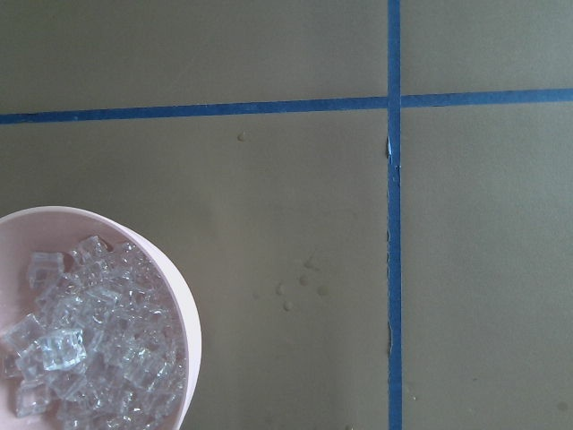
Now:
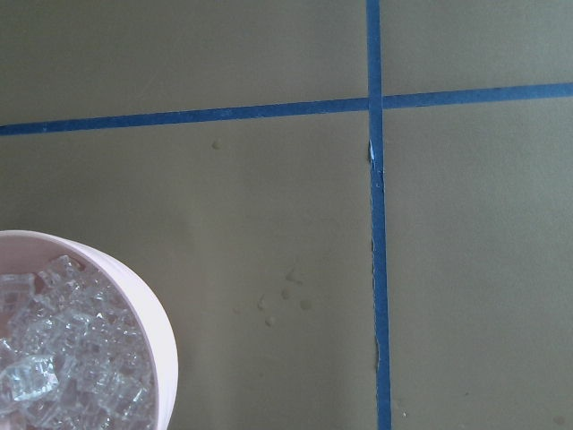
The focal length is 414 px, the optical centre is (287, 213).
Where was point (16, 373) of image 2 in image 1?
[48, 343]
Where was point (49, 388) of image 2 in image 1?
[78, 360]
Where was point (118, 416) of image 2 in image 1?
[143, 388]
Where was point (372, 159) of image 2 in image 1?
[389, 155]
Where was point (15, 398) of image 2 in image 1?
[46, 368]
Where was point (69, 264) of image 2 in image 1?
[98, 245]
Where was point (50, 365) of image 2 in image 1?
[80, 338]
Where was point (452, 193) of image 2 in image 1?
[465, 188]
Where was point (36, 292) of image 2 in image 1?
[65, 271]
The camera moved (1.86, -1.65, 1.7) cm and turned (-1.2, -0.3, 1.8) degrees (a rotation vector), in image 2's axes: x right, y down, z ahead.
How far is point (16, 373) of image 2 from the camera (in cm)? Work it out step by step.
Match in image 1: (48, 343)
Lens distortion: small
With the camera's turn undone = (48, 343) rotated by (1.2, 0.3, -1.8) degrees = (56, 340)
Parallax in x = 56 - 16 = 40 px
Pixels from centre = 56 - 287 = -231 px
Depth = (focal length * move right - pixels from centre * move ahead) / parallax = (414 * 1.86 - (-231) * 1.7) / 40 = (770.04 - (-392.7)) / 40 = 1162.74 / 40 = 29.1 cm
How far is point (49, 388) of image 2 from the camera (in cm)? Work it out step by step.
Match in image 1: (78, 360)
Lens distortion: small
With the camera's turn undone = (78, 360) rotated by (1.2, 0.3, -1.8) degrees = (87, 356)
Parallax in x = 87 - 49 = 38 px
Pixels from centre = 87 - 287 = -200 px
Depth = (focal length * move right - pixels from centre * move ahead) / parallax = (414 * 1.86 - (-200) * 1.7) / 38 = (770.04 - (-340)) / 38 = 1110.04 / 38 = 29.2 cm
